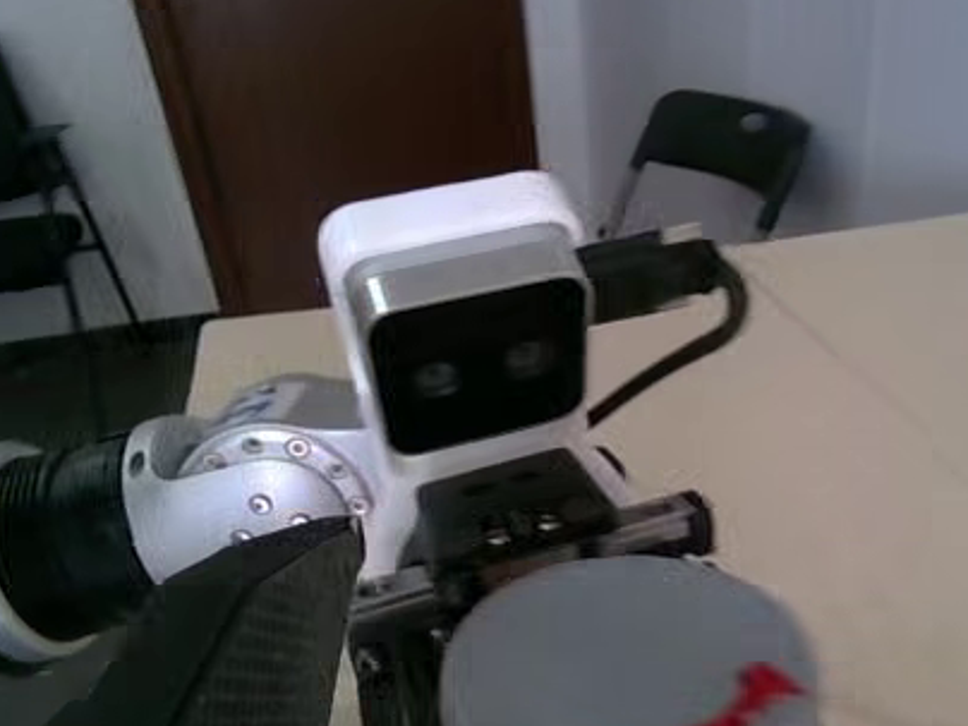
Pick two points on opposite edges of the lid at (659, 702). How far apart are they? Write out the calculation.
Real size ≈ 4.4 cm
Edges: (444, 712), (815, 696)
Size in pixels = √((815 - 444)² + (712 - 696)²) = 371 px
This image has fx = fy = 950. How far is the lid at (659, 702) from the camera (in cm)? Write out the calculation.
Distance from the camera = focal length × real size / size in pixels = 950 × 4.4 / 371 = 11.3 cm
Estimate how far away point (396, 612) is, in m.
0.170
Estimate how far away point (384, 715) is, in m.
0.160
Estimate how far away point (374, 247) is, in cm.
16.2
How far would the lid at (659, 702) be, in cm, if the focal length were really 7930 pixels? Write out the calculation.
Distance from the camera = focal length × real size / size in pixels = 7930 × 4.4 / 371 = 94.0 cm
